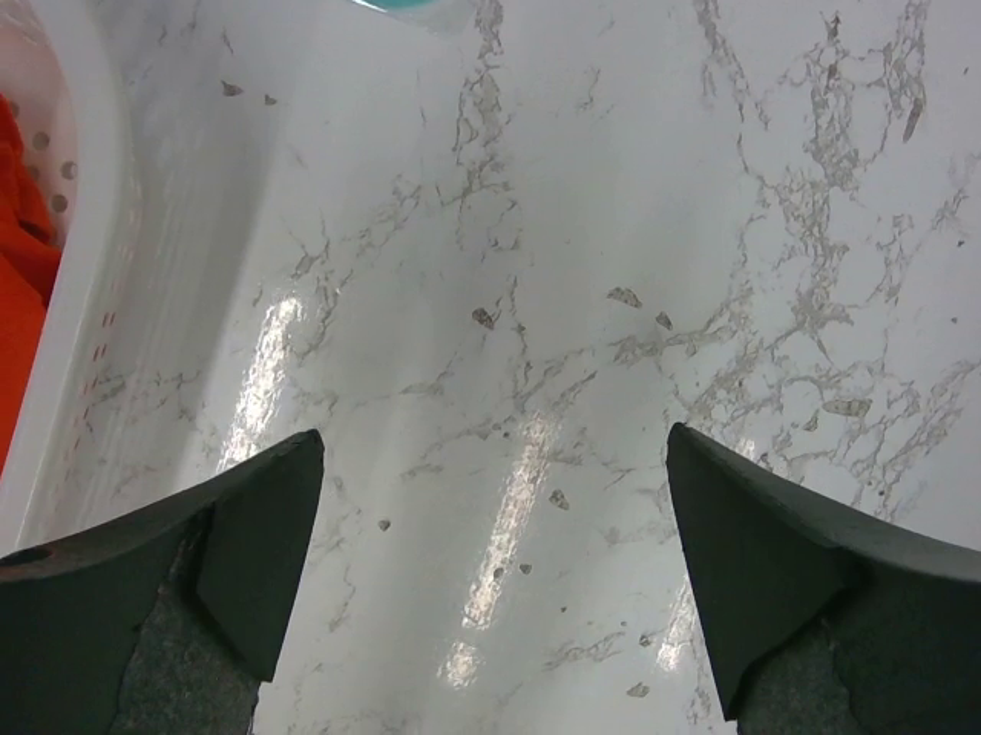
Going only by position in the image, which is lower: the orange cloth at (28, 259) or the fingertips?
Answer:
The fingertips.
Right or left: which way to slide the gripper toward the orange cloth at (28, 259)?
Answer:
Left.
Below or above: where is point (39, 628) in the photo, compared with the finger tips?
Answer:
Below.
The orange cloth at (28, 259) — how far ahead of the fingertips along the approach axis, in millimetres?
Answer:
66 mm.
